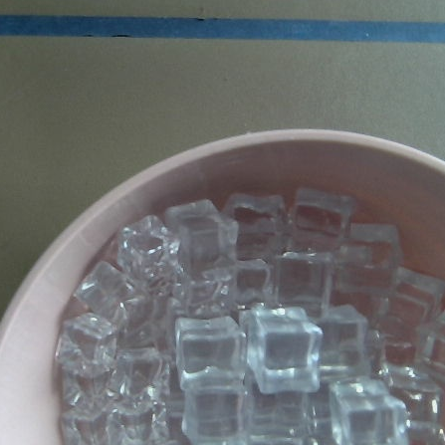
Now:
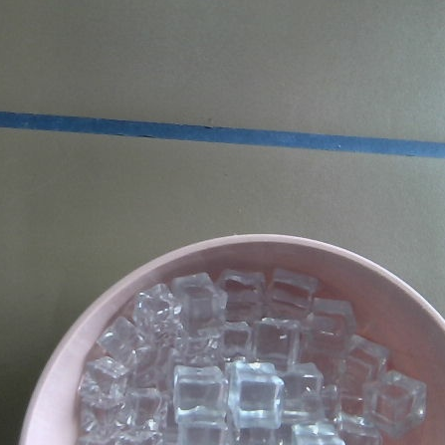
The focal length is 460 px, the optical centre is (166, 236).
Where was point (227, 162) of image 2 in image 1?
[227, 64]
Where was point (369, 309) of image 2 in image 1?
[423, 231]
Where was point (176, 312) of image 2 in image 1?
[173, 250]
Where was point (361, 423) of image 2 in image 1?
[411, 374]
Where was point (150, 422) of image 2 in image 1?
[149, 389]
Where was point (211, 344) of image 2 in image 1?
[220, 290]
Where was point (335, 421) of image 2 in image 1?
[382, 375]
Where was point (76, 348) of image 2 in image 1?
[42, 305]
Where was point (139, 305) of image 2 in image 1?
[125, 244]
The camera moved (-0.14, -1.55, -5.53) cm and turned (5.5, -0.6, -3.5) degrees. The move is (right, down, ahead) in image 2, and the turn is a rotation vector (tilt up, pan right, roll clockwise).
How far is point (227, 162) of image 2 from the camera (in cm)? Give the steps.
Same point in image 1: (227, 64)
Lens distortion: small
With the camera's turn undone = (227, 64) rotated by (-5.5, 0.6, 3.5) degrees = (239, 117)
Shift in y = 117 − 162 = -45 px
Pixels from centre = 117 − 236 = -119 px
Depth = (focal length × move down − pixels from centre × move ahead) ÷ shift = (460 × (-1.55) − (-119) × (-5.53)) ÷ (-45) = (-713 − 658.07) ÷ (-45) = -1371.07 ÷ (-45) = 30.5 cm
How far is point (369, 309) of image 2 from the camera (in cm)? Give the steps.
Same point in image 1: (423, 231)
Lens distortion: small
With the camera's turn undone = (423, 231) rotated by (-5.5, 0.6, 3.5) degrees = (429, 291)
Shift in x = 429 − 369 = 60 px
Pixels from centre = 429 − 166 = 263 px
Depth = (focal length × move right − pixels from centre × move ahead) ÷ shift = (460 × (-0.14) − 263 × (-5.53)) ÷ 60 = (-64.4 − (-1454.39)) ÷ 60 = 1389.99 ÷ 60 = 23.2 cm
